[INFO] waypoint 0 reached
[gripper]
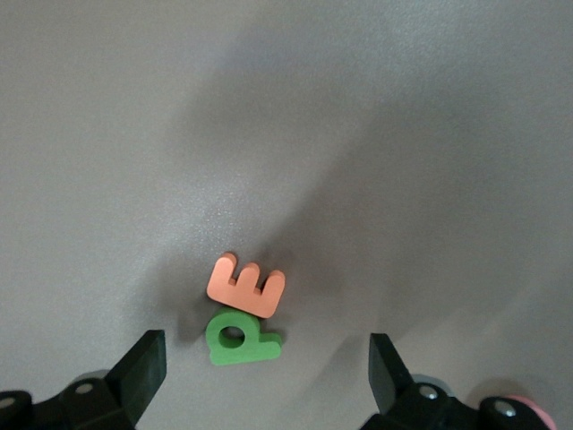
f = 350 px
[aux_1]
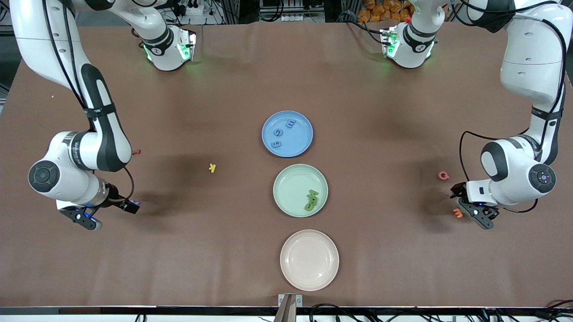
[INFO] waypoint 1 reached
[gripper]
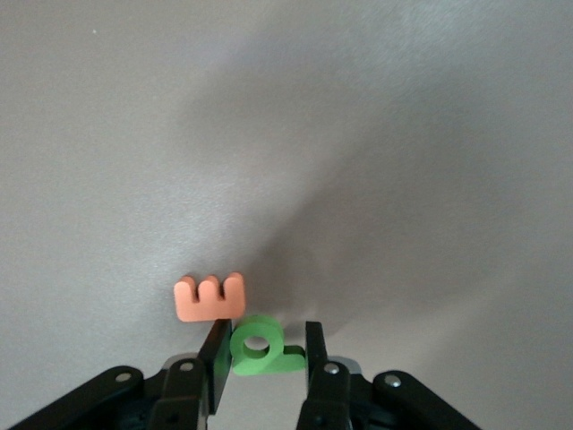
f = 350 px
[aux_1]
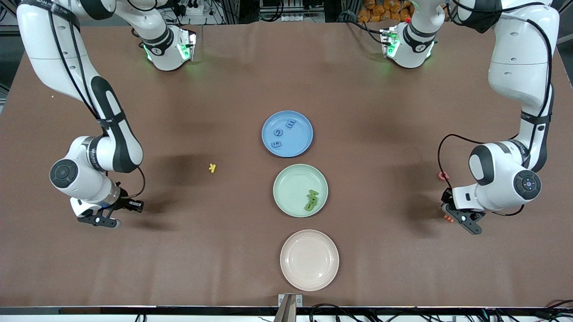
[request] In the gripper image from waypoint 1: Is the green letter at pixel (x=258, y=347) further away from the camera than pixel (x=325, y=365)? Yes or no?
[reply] Yes.
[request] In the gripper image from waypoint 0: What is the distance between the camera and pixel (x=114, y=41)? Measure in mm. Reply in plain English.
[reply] Approximately 148 millimeters.
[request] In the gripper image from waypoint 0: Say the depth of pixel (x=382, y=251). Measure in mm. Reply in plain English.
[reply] It's roughly 157 millimeters from the lens.
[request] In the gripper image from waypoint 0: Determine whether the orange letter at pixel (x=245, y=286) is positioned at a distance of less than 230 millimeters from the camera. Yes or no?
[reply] Yes.
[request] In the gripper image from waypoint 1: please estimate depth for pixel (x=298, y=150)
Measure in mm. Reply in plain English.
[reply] I'd estimate 160 millimeters.
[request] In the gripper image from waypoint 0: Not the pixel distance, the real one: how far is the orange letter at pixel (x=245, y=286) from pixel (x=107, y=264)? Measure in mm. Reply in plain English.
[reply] approx 66 millimeters
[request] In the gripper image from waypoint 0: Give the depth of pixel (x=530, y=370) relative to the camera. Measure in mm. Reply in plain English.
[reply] Close to 163 millimeters.
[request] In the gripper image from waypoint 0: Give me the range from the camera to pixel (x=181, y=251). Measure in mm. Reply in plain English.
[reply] Roughly 159 millimeters.
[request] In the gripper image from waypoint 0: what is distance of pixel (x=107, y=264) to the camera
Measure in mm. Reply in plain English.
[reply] I'd say 160 millimeters.
